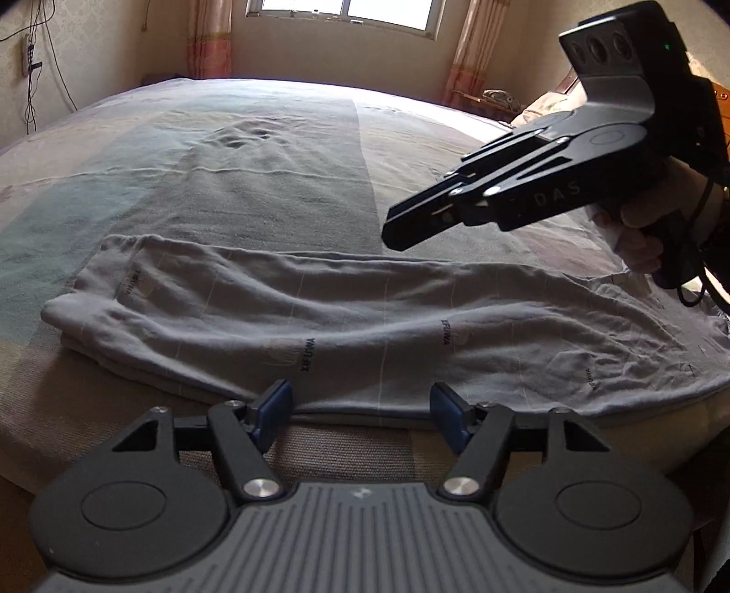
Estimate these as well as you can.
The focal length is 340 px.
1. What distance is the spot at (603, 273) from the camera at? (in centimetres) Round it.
34
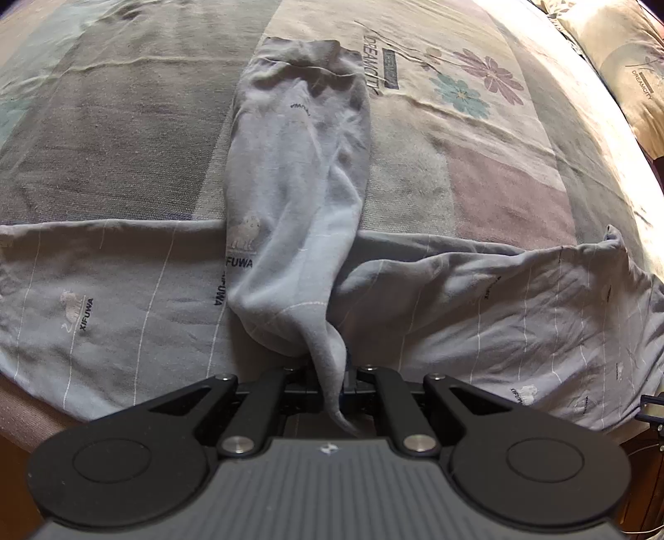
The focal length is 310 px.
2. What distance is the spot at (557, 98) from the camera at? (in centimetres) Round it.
33
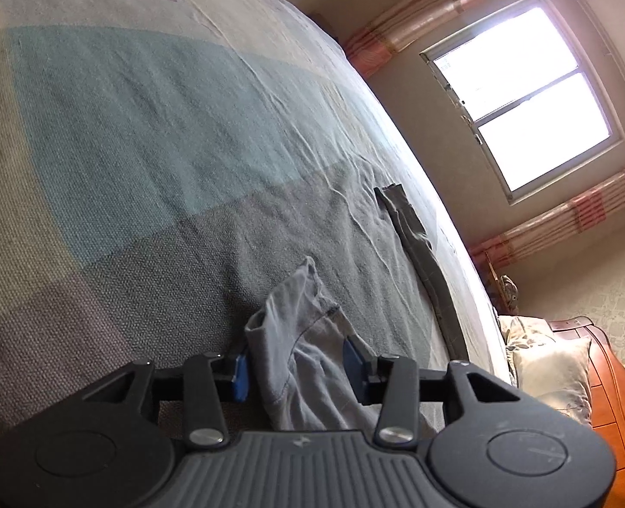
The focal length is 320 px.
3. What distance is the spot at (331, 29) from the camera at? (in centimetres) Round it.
210
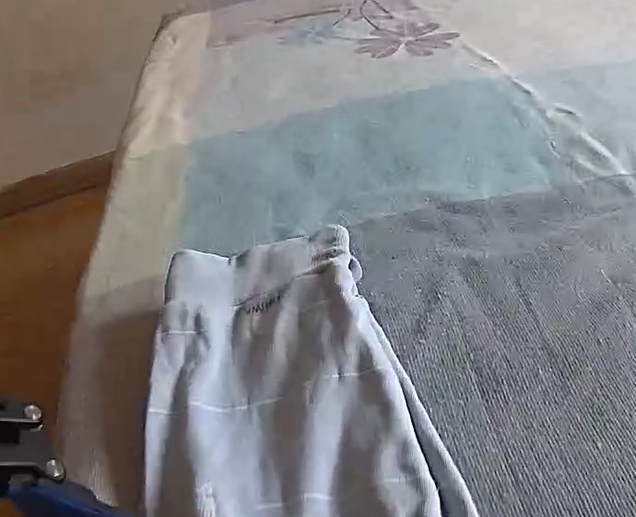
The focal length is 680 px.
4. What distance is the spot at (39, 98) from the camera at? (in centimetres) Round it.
146
